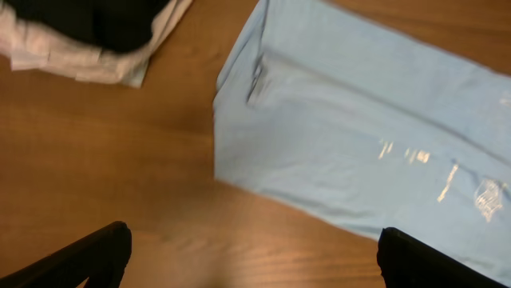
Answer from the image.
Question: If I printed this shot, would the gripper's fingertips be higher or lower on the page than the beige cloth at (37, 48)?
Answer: lower

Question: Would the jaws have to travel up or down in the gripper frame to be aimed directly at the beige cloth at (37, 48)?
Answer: up

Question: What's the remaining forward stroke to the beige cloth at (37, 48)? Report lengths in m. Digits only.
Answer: 0.234

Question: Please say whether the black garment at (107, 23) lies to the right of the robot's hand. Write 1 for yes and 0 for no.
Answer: 0

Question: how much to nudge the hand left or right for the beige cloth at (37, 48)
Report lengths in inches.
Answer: 9.6 left

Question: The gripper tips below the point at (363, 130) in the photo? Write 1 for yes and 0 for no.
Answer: 1

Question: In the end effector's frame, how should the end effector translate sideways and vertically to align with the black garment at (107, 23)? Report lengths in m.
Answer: 0.136 left, 0.068 up

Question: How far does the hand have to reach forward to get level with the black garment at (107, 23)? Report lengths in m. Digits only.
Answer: 0.189

